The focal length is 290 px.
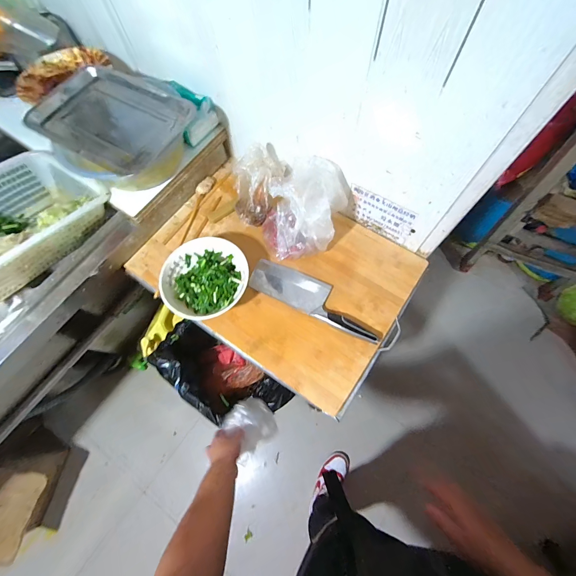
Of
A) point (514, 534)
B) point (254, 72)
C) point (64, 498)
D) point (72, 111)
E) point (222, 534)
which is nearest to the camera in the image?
point (222, 534)

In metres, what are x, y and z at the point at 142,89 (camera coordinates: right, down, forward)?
(-0.295, -0.400, 0.613)

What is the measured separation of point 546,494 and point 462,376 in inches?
19.32

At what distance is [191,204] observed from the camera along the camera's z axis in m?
0.73

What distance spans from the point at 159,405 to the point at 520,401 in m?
1.51

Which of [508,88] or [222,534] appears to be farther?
[222,534]

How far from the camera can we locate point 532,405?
1.17 metres

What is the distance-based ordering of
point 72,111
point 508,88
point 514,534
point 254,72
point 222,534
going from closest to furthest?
point 508,88, point 222,534, point 254,72, point 72,111, point 514,534

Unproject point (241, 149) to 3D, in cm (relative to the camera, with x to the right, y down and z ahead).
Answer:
(-11.1, -32.8, 71.6)

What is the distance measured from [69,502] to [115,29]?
1587mm

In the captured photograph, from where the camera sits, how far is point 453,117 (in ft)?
1.30

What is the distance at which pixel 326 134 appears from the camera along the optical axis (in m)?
0.55

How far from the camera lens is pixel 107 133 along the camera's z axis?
59.3 centimetres

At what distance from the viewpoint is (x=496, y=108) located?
35.8 centimetres

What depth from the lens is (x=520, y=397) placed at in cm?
118.9

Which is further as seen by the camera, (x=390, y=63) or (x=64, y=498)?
(x=64, y=498)

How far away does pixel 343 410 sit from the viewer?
53.8cm

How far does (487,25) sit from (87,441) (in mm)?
1628

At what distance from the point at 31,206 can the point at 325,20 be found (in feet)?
2.48

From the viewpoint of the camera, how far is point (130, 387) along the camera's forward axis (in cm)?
121.7

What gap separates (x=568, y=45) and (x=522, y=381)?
1338mm

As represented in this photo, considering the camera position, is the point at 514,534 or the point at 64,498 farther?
the point at 64,498

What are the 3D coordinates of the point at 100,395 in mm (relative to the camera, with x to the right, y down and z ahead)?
(-808, 466, 1226)
